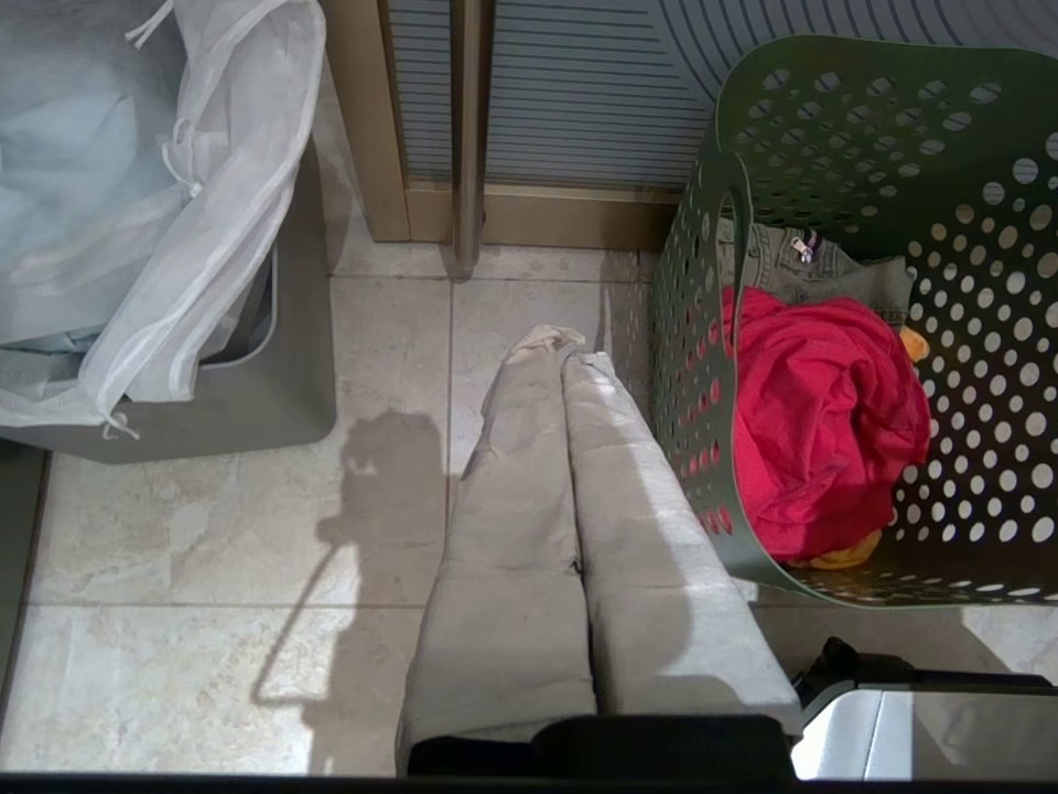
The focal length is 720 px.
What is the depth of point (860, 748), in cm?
40.4
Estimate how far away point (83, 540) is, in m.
0.70
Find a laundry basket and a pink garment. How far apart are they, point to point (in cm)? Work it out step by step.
Laundry basket: pixel (940, 152), depth ≈ 58.3 cm
Pink garment: pixel (832, 404), depth ≈ 55.8 cm
Gap across the image ≈ 23.0 cm
Depth gap = 58.3 − 55.8 = 2.5 cm
Straight-line distance = √(gap across the image² + depth gap²) = √(23.0² + 2.5²) = 23.1 cm
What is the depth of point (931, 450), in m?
0.62
